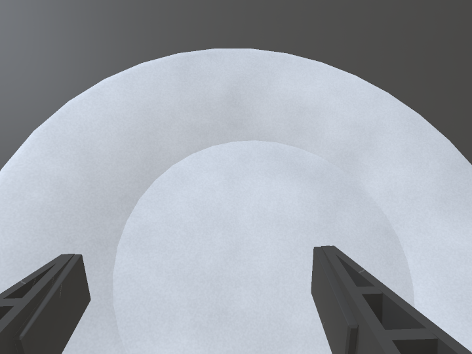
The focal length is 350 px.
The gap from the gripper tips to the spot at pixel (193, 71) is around 101 mm.
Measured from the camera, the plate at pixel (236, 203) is 152 mm away.
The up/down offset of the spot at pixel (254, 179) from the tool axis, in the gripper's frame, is 8 mm up.
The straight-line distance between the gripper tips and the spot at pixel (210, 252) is 34 mm.
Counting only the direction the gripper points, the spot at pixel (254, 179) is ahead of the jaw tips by 59 mm.
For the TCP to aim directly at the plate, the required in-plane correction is 12 mm to the right and 1 mm up.
